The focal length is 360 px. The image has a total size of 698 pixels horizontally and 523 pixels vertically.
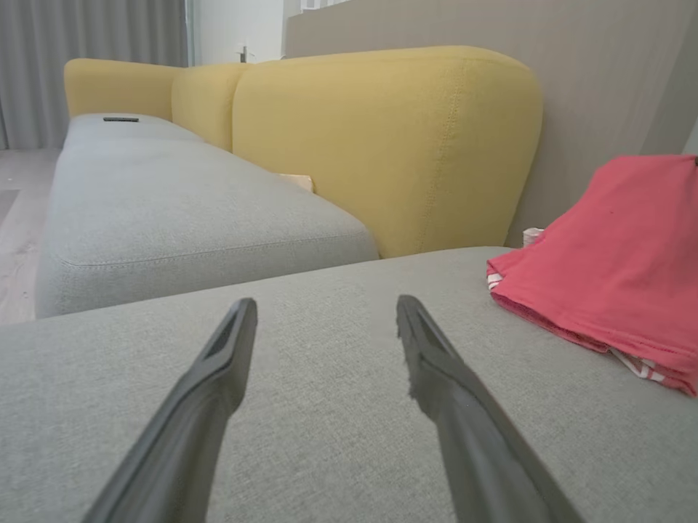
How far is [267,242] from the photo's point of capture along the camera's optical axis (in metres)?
0.565

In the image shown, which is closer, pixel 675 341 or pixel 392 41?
pixel 675 341

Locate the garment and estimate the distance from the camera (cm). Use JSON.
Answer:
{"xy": [630, 254], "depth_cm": 32.0}

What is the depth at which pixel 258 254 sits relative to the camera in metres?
0.550

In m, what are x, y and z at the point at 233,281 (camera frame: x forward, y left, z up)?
(0.523, 0.173, -0.030)

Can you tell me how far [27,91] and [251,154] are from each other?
2648mm

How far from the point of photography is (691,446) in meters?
0.224

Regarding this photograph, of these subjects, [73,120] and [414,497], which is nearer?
[414,497]

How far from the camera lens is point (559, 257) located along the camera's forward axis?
0.347 metres

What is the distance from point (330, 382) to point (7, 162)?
10.136 feet

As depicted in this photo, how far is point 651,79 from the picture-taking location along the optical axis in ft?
2.054

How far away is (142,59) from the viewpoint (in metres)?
2.930

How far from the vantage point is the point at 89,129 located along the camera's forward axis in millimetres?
1359

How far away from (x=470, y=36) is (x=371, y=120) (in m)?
0.388

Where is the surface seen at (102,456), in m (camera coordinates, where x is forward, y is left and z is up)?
(0.154, 0.117, -0.093)

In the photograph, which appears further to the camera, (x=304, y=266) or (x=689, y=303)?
(x=304, y=266)

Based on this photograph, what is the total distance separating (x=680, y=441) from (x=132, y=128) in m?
1.761

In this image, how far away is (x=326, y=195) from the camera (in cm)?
91.8
